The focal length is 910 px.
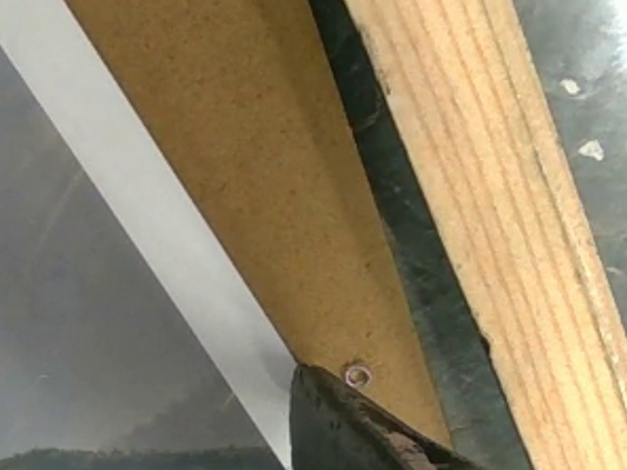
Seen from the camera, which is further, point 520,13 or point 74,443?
point 74,443

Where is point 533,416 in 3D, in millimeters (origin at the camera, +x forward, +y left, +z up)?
(145, -31, -27)

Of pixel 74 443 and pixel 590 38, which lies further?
pixel 74 443

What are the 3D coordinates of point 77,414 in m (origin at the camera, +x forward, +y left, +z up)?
(0.160, 0.043, -0.033)

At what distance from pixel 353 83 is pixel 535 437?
2.35 inches

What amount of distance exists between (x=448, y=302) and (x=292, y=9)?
53 mm

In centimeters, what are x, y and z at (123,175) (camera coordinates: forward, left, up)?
(14.3, 3.0, 0.9)

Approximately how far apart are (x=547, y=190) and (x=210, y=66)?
0.050 m

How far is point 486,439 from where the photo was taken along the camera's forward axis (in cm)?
16.4

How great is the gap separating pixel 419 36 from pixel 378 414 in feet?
0.163

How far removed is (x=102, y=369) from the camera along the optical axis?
0.157 metres

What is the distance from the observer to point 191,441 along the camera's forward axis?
16.3 cm

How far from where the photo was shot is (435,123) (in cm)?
13.0

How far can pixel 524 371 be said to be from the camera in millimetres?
142

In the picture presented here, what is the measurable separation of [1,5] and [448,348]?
3.53 inches

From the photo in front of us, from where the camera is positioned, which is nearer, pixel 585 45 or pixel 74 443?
pixel 585 45

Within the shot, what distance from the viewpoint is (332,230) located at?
148 mm

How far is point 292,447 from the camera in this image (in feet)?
0.492

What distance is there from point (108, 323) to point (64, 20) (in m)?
0.051

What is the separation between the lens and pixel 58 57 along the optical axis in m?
0.135

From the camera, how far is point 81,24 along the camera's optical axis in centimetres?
13.4
